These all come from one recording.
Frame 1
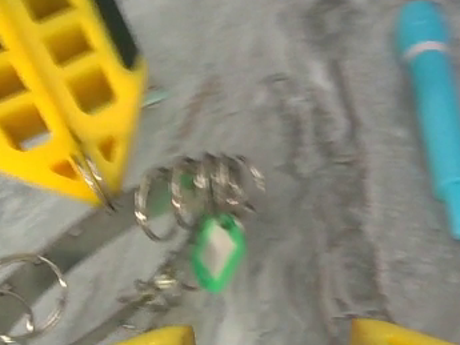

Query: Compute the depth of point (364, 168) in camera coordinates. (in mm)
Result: 378 millimetres
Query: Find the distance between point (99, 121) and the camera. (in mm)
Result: 138 millimetres
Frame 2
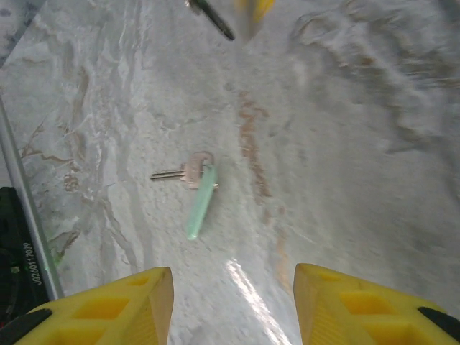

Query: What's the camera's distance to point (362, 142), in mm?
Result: 145 millimetres
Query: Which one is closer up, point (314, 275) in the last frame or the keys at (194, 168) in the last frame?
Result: Point (314, 275) in the last frame
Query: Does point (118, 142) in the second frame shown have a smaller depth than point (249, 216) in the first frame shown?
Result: Yes
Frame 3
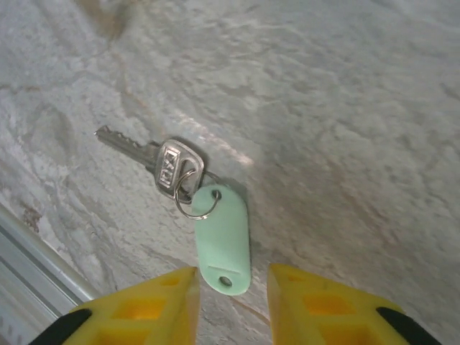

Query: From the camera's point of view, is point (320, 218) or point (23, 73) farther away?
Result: Point (23, 73)
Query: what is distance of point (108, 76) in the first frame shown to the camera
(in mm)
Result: 137 millimetres
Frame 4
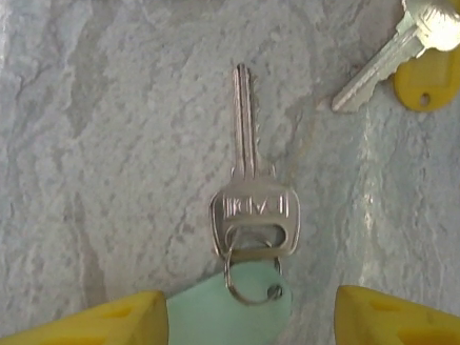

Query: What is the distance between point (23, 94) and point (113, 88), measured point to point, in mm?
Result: 21 millimetres
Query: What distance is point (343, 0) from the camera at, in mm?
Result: 120 millimetres
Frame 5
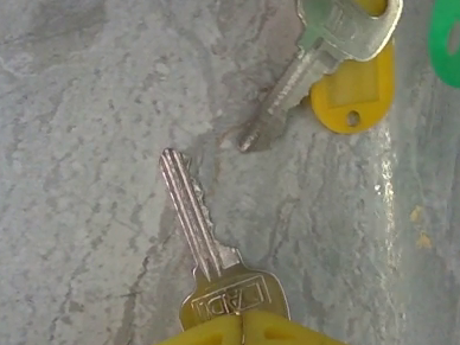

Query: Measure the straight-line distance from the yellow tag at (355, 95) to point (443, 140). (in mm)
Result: 31 millimetres
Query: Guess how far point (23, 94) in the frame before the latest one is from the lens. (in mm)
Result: 101 millimetres
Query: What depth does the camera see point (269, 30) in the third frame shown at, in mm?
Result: 81 millimetres
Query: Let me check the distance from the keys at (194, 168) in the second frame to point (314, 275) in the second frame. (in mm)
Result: 125 millimetres
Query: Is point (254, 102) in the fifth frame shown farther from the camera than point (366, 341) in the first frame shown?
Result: Yes
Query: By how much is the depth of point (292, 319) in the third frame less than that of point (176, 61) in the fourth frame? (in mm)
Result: 48 millimetres
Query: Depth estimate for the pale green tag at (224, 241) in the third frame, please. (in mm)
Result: 103 millimetres
